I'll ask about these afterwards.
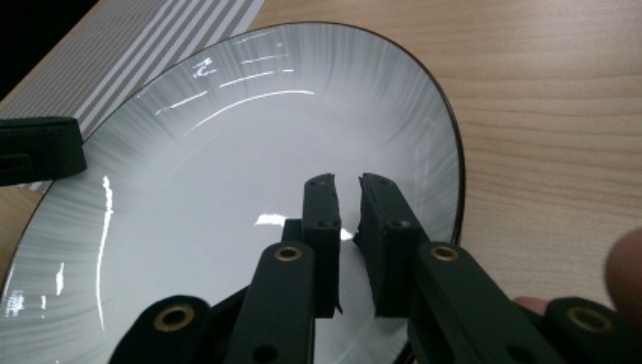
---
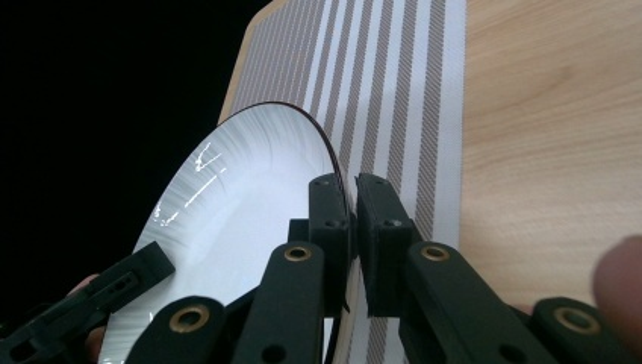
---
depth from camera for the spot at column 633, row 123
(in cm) 13.6
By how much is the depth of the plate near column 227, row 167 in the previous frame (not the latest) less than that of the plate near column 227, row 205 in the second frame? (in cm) 3.6
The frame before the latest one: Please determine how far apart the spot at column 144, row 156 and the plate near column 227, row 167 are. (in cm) 4.9
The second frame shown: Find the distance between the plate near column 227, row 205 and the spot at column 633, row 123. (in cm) 20.2
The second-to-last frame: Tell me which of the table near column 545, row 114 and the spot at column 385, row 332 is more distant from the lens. table near column 545, row 114
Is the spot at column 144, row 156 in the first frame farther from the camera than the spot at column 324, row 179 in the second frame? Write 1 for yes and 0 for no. 1
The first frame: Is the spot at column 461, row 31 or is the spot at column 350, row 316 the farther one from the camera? spot at column 461, row 31
